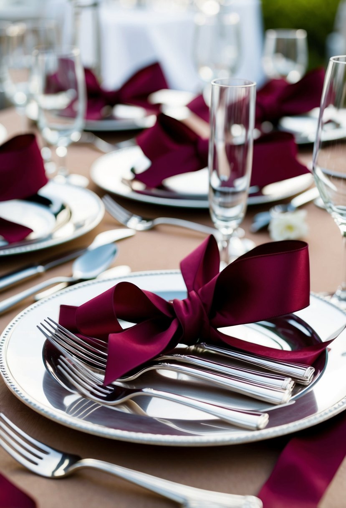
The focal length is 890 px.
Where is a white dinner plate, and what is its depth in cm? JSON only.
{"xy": [177, 185], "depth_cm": 111.5}
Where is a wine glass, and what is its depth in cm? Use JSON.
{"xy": [231, 156], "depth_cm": 86.0}
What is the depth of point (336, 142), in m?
0.798
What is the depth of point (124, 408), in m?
0.674
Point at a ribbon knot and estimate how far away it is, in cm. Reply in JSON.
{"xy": [199, 307], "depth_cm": 73.9}
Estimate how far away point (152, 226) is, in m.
1.027
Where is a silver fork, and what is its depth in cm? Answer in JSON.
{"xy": [218, 379], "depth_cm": 68.6}
